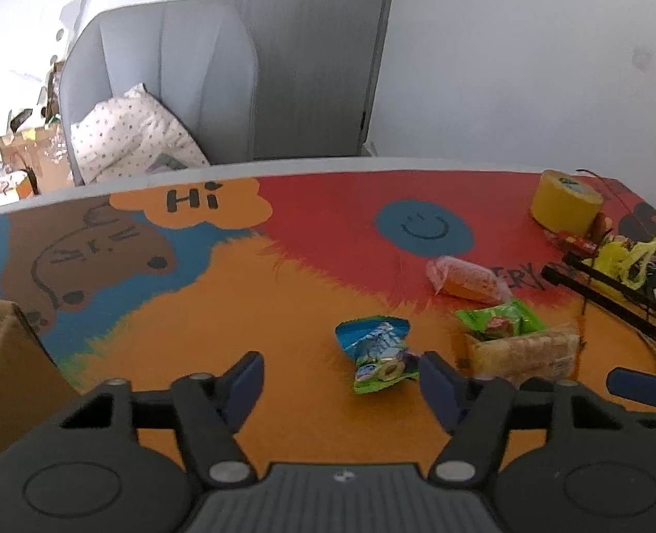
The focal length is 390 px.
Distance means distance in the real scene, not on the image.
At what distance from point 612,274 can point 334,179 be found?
1.029ft

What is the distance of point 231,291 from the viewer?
27.2 centimetres

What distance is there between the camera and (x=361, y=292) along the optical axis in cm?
28.5

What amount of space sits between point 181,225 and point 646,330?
0.437 meters

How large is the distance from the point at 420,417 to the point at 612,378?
12.1cm

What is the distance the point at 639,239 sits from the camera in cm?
41.6

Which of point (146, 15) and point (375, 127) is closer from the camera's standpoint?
point (146, 15)

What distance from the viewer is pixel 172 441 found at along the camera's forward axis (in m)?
0.180

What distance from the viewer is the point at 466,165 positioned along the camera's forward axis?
19.08 inches

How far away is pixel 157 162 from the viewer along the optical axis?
0.754m

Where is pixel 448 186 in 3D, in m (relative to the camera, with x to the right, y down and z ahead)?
(0.140, -0.093, 0.428)

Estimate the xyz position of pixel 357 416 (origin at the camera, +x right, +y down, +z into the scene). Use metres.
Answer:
(0.016, 0.086, 0.209)

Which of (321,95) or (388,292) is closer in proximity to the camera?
(388,292)

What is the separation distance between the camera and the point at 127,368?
0.212 metres

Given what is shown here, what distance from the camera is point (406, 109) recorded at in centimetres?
153.7

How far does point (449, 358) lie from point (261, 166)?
289 mm
